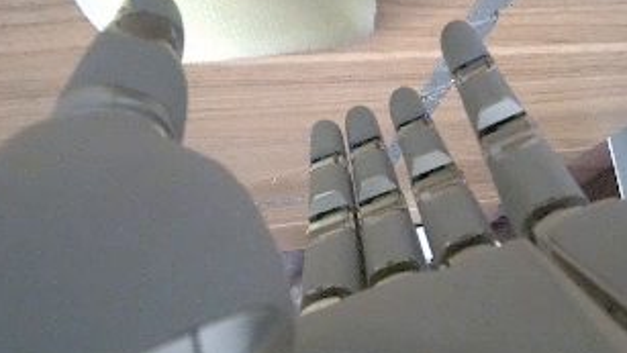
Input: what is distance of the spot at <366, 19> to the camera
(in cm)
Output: 18.2
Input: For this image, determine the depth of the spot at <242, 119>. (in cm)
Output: 28.0
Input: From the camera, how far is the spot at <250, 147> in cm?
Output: 32.0
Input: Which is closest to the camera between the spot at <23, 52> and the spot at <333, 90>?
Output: spot at <23, 52>
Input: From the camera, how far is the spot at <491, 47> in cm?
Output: 23.8
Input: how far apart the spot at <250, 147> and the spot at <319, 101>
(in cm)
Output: 7.2
